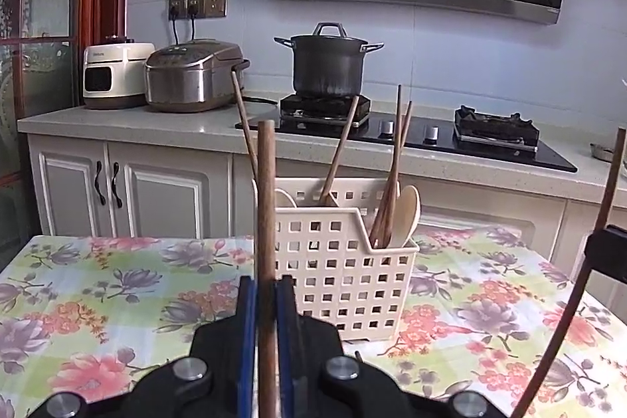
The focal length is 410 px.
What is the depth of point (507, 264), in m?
0.54
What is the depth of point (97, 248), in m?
0.56
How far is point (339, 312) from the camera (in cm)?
37.3
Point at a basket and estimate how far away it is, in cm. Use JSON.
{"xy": [347, 284], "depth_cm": 36.0}
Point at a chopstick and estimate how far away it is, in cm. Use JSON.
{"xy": [325, 193], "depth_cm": 39.9}
